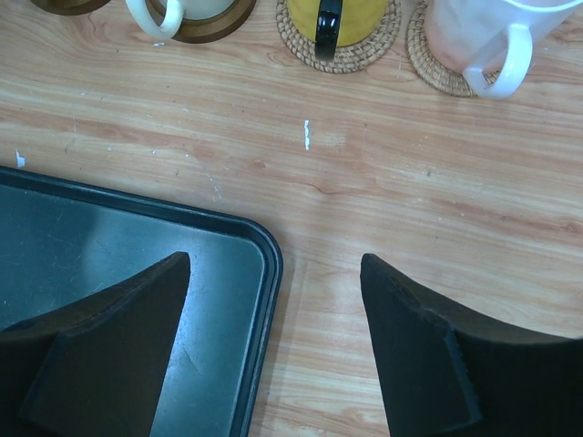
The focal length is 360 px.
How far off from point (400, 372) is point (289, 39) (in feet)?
0.942

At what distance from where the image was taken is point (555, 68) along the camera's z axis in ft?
0.984

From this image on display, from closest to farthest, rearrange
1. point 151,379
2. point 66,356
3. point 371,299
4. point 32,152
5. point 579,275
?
point 66,356 < point 151,379 < point 371,299 < point 579,275 < point 32,152

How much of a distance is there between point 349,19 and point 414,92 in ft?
0.287

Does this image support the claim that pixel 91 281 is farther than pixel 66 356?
Yes

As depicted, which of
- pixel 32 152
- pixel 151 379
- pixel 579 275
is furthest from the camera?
pixel 32 152

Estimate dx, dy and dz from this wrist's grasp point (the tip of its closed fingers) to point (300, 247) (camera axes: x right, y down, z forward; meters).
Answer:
(0.016, 0.006, 0.145)

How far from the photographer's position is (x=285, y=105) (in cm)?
30.5

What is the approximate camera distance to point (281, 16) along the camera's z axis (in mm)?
307

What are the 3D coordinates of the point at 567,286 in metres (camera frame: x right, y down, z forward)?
(0.227, 0.057, 0.285)

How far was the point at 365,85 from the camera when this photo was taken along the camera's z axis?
0.998 ft

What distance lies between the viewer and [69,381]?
69mm

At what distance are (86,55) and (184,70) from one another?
0.091m

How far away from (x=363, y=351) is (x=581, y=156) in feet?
0.803

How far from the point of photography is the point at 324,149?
30.1 cm

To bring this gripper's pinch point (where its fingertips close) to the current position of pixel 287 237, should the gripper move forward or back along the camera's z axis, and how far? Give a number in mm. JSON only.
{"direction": "forward", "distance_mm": 146}

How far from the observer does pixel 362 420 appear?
28.1cm

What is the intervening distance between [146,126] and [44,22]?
13.9 centimetres

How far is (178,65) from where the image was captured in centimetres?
31.1

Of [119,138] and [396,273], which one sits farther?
[119,138]

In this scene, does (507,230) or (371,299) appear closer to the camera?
(371,299)

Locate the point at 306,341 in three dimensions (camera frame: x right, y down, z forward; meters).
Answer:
(0.014, 0.102, 0.288)

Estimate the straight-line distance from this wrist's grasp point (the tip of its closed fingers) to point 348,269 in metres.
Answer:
0.155

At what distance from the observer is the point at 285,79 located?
30.7 cm

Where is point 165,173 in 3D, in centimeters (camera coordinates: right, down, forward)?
(-10.6, -3.7, 30.3)

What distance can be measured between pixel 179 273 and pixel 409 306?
0.286 ft

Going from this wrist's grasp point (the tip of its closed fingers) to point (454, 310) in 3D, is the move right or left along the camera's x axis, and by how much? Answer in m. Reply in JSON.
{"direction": "right", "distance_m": 0.047}
